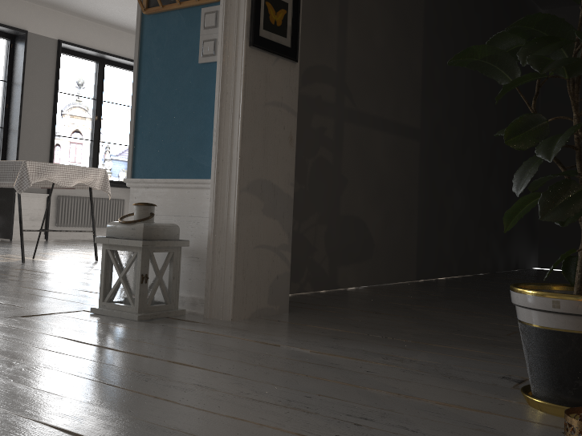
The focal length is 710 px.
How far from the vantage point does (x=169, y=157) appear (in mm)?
3280

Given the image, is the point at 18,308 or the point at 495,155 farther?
the point at 495,155

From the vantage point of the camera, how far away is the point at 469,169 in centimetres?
641

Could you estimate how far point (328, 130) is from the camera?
4.43 metres

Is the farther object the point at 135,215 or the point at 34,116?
the point at 34,116

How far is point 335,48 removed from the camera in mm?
4457

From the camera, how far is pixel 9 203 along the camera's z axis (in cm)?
866

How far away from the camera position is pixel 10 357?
2088 mm

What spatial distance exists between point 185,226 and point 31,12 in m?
6.71

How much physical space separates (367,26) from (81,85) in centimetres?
4541

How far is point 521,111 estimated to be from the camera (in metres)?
7.64

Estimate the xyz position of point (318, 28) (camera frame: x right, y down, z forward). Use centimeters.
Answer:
(17, -116, 429)

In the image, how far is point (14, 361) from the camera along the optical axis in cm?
203

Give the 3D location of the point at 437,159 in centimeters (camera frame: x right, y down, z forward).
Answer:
(119, -48, 582)

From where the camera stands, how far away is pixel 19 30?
8542mm

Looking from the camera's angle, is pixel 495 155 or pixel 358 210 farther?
pixel 495 155

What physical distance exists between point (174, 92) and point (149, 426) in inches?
81.5

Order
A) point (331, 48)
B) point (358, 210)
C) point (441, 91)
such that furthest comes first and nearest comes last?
point (441, 91)
point (358, 210)
point (331, 48)

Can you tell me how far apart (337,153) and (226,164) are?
1600mm

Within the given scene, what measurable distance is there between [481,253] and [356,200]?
7.90ft

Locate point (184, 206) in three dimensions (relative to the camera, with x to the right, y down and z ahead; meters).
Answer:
(-0.48, -0.05, 3.22)

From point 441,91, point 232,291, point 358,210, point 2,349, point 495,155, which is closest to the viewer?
point 2,349

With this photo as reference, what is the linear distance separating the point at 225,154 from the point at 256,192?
22 centimetres
